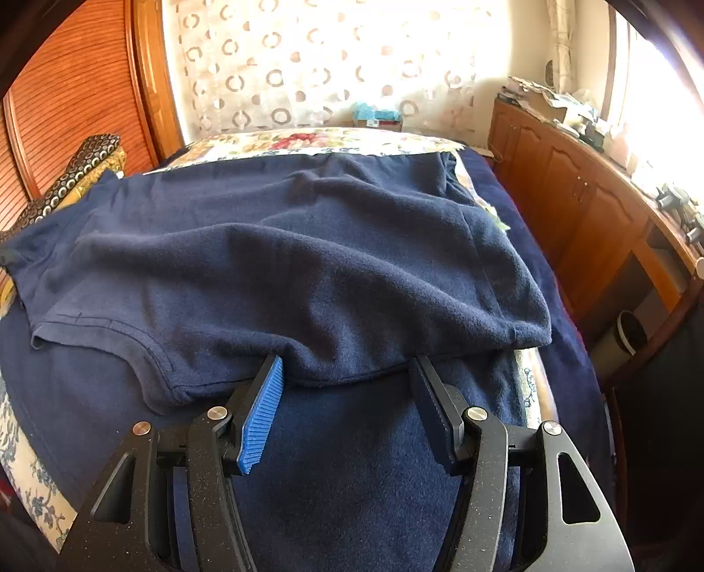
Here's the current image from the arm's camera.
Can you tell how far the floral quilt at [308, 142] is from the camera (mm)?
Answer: 1035 millimetres.
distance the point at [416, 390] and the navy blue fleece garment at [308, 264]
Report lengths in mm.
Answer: 80 millimetres.
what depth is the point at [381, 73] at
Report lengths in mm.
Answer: 1394 millimetres.
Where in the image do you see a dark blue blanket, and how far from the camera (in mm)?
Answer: [352, 484], 88 millimetres
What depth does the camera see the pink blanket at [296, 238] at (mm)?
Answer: I can't see the pink blanket here.
